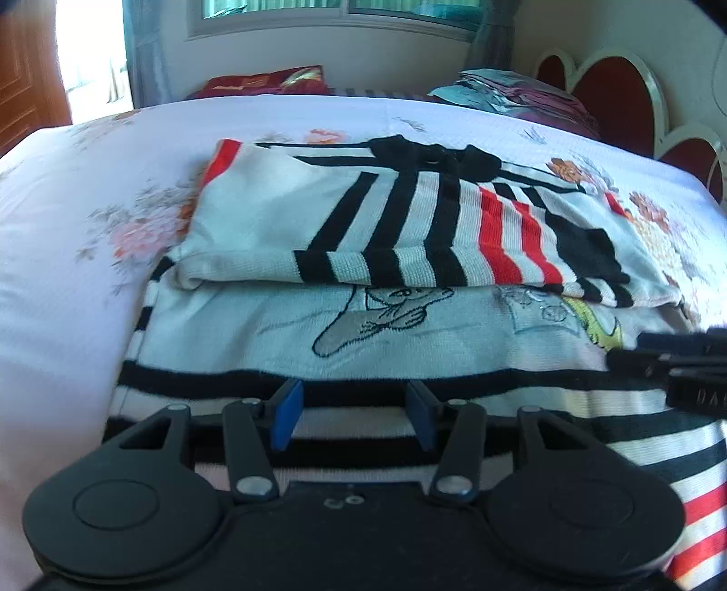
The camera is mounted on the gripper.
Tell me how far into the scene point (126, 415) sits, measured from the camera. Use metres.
0.137 metres.

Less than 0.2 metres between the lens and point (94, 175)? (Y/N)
N.

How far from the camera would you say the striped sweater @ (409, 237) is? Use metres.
0.215 metres.

